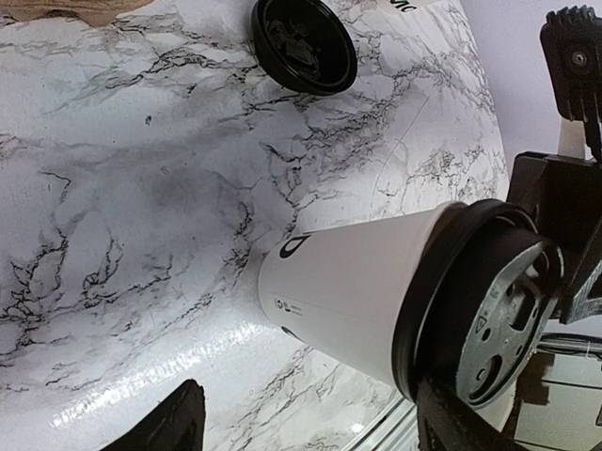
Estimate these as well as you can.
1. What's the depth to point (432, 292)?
roughly 8.7 centimeters
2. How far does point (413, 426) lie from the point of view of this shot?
roughly 30.9 centimeters
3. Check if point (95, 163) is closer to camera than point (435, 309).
no
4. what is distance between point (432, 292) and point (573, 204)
roughly 11.4 centimeters
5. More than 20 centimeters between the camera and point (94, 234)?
no
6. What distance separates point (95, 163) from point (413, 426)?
roughly 38.9 centimeters
